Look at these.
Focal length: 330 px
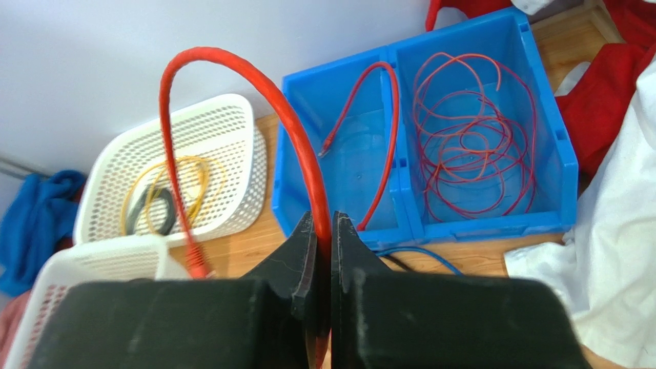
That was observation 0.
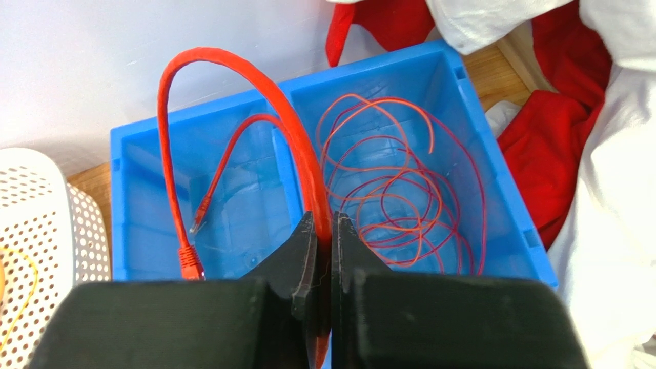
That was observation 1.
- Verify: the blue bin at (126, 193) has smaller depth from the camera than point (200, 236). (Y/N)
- Y
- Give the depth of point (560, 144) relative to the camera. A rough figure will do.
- Roughly 28 cm
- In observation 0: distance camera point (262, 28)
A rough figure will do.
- Roughly 46 cm
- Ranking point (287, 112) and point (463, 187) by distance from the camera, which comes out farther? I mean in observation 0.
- Point (463, 187)
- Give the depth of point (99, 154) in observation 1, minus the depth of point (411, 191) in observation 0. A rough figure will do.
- 6 cm
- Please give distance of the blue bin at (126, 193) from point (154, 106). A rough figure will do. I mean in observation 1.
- Roughly 12 cm
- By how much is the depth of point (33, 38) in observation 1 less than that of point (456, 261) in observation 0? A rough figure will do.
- 14 cm
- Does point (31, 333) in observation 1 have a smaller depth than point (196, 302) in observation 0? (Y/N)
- N
